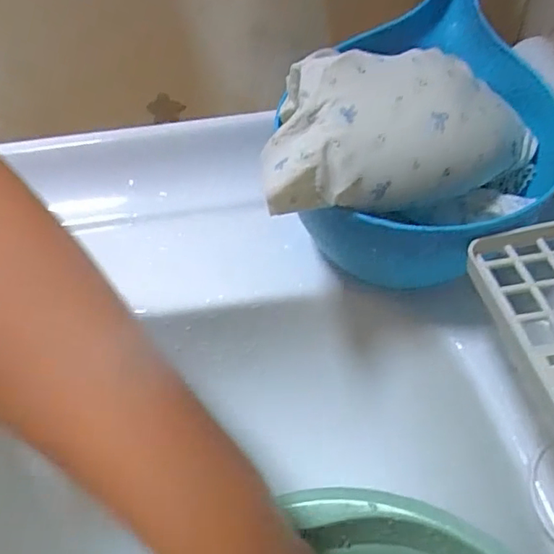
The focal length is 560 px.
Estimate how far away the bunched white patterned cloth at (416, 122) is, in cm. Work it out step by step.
Edge pixels: (263, 148), (537, 143)
Real size ~ 14.0 cm
Apparent size = sqrt((537 - 263)**2 + (148 - 143)**2) = 274 px
Depth = focal length * real size / apparent size = 560 * 14.0 / 274 = 28.6 cm
